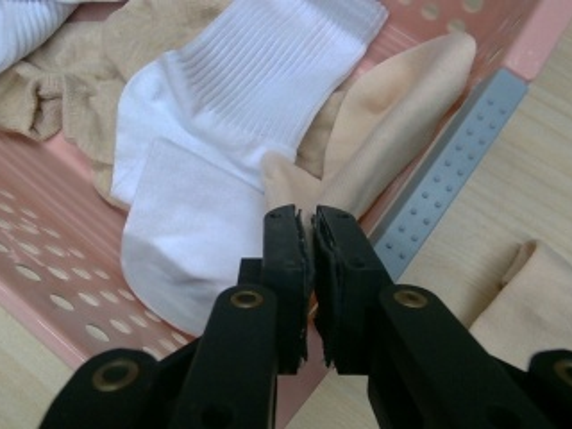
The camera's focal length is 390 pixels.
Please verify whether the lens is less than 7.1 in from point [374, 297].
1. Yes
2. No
1
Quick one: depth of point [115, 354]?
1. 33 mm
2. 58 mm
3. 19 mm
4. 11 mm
2
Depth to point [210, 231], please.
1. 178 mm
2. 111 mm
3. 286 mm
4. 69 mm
1
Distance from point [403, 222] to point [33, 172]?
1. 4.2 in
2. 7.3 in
2
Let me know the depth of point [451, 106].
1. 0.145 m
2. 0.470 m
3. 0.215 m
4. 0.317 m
1
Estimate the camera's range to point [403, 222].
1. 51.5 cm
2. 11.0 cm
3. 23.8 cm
2
